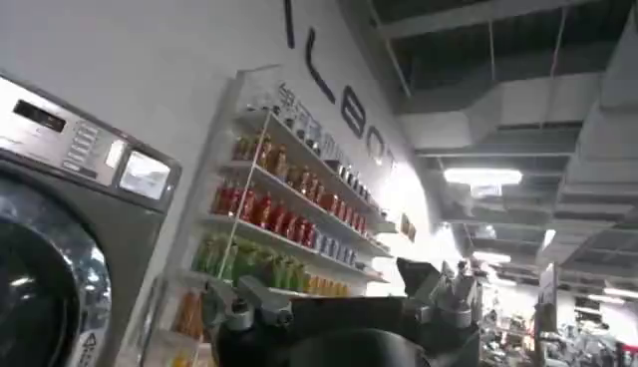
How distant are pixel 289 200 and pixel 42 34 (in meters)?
1.56

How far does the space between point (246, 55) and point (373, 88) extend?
2269 mm

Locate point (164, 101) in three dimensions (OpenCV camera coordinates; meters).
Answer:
(-0.901, -0.506, 1.874)

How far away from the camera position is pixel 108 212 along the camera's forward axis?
0.66 metres

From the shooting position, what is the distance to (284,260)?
244.3 cm

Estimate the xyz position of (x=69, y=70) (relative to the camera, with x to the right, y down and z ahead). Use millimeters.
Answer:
(-1156, -545, 1488)

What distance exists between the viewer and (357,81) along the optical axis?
3.90 meters

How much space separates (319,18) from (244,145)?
6.021ft

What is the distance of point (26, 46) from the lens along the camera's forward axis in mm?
1366

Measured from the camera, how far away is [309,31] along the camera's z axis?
306.8 centimetres

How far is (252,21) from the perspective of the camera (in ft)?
8.04

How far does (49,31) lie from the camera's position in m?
1.43

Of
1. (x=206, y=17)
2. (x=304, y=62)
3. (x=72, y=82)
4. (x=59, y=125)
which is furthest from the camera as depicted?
(x=304, y=62)

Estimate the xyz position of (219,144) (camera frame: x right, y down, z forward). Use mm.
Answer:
(-662, -295, 2118)

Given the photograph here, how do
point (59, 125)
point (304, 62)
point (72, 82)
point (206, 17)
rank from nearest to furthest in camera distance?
point (59, 125) < point (72, 82) < point (206, 17) < point (304, 62)

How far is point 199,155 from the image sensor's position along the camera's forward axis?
2.08 metres

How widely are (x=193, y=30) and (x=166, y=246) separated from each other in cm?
132.1

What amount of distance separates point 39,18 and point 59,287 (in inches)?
54.78

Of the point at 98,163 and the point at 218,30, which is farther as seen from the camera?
the point at 218,30

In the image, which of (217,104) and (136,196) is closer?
(136,196)

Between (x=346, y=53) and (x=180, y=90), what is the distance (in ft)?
7.36

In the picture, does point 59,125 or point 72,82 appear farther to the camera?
point 72,82

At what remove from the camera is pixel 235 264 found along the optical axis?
194.8cm
